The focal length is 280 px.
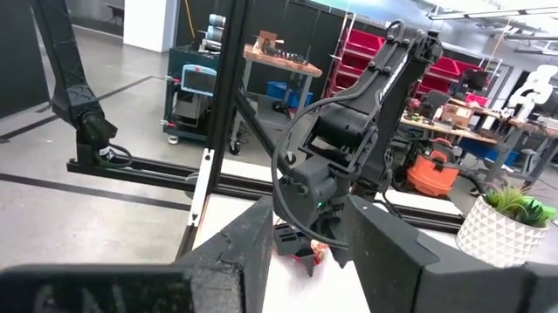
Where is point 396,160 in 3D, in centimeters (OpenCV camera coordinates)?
(129.6, 4.8, 309.7)

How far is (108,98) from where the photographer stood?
332.4cm

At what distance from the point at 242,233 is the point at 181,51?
2616mm

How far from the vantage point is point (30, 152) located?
2028 mm

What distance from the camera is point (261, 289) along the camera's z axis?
8.0cm

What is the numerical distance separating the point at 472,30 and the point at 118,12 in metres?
6.00

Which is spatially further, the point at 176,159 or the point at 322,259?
the point at 176,159

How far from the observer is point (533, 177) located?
3.28 metres

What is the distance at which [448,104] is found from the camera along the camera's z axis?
3453 millimetres

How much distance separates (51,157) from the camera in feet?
6.66

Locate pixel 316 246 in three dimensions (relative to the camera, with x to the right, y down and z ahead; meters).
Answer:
(0.064, 0.154, 0.482)

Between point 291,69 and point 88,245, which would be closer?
point 88,245

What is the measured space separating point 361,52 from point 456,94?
4.804 feet

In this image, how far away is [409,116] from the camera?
3162 millimetres

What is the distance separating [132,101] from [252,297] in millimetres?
3862

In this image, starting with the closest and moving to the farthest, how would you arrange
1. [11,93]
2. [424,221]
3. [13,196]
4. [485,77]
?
[424,221] < [13,196] < [11,93] < [485,77]

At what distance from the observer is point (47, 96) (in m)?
2.83

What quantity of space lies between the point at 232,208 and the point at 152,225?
4.241 feet

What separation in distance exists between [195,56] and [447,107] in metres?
2.95

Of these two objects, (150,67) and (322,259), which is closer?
(322,259)

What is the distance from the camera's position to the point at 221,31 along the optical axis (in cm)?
241.9

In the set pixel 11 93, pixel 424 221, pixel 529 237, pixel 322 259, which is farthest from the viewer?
pixel 11 93

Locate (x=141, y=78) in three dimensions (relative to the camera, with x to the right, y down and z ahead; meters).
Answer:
(-2.081, -1.191, 4.284)
